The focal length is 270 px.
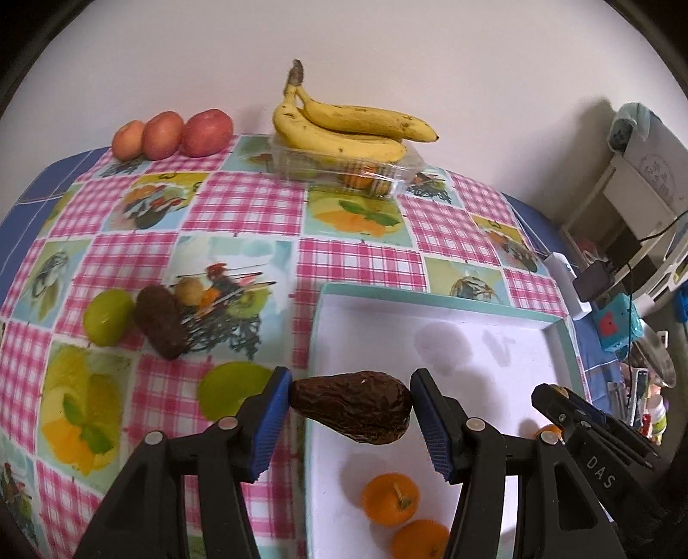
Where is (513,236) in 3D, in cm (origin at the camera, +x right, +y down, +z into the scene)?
(27.8, -11.1, 37.2)

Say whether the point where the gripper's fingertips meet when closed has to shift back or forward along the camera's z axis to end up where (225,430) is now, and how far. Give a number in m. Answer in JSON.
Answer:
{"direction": "back", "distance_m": 0.060}

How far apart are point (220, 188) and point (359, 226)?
0.561ft

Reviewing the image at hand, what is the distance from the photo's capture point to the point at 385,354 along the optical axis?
0.205 m

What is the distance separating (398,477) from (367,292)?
5.34 inches

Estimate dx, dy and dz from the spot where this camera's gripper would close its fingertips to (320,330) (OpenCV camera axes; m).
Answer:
(-0.021, -0.013, 0.071)

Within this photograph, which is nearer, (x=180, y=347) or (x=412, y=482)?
(x=412, y=482)

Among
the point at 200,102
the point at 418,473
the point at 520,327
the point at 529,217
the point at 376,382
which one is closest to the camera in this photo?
the point at 376,382

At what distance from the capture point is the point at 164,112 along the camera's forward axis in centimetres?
24.7

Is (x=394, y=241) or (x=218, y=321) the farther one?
(x=394, y=241)

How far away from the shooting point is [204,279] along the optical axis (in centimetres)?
20.3

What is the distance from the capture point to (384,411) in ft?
0.333

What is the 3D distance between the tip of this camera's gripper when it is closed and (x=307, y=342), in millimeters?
75

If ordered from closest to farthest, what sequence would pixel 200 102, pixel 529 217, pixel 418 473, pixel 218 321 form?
1. pixel 418 473
2. pixel 218 321
3. pixel 200 102
4. pixel 529 217

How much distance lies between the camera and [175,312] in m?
0.162

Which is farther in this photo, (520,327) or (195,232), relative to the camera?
(520,327)

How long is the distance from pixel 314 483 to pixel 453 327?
0.179 m

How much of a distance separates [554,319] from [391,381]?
0.271m

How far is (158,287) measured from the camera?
160 millimetres

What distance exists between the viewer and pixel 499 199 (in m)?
0.426

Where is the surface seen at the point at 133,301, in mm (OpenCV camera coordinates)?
(-187, -1, 175)

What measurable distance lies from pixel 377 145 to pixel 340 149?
1.93 inches

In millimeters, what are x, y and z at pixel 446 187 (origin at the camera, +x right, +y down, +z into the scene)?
(164, -193, 394)

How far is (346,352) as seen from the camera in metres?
0.198

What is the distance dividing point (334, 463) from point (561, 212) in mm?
743

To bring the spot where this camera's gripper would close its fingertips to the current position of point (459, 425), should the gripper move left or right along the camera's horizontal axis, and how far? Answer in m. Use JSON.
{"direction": "right", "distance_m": 0.037}

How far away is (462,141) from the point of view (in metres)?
0.385
